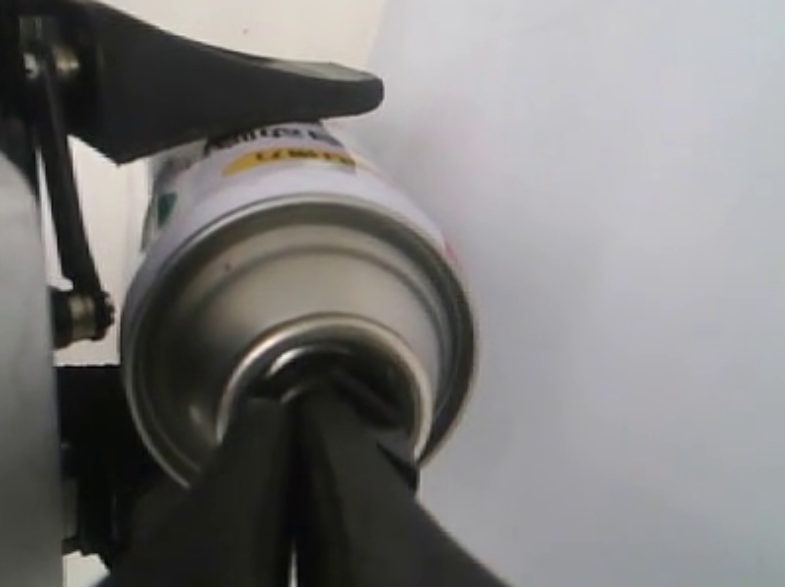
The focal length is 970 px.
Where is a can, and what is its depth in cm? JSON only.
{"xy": [292, 274], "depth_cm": 14.2}
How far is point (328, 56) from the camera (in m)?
0.294
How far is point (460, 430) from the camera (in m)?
0.236
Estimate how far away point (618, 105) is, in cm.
20.6
